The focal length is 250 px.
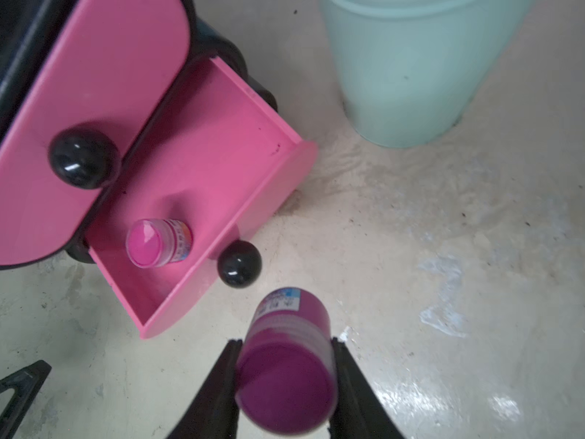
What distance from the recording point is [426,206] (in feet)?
0.694

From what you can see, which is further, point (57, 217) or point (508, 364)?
point (508, 364)

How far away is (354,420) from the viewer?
0.064 metres

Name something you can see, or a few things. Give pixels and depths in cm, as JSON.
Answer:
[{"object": "tabletop", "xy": [501, 406], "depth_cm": 18.5}, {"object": "close magenta jar", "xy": [286, 372], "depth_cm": 7.4}]

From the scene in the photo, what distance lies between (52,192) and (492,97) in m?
0.316

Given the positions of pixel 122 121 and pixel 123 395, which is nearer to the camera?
pixel 122 121

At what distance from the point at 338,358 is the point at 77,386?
1.457ft

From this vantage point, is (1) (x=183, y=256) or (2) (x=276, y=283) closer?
(1) (x=183, y=256)

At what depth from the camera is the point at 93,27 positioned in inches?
4.18

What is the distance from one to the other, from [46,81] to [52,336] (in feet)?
1.410

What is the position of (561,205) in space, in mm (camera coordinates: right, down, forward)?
(193, -10, 183)

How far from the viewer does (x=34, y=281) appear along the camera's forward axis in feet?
1.301

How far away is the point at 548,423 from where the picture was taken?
0.176 meters

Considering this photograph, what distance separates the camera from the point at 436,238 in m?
0.207

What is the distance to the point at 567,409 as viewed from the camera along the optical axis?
174 millimetres

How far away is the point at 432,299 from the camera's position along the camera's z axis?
0.205 metres

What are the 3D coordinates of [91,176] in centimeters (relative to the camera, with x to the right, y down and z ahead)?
(-10.6, -2.1, 12.6)

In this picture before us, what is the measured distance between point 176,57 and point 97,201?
105 millimetres
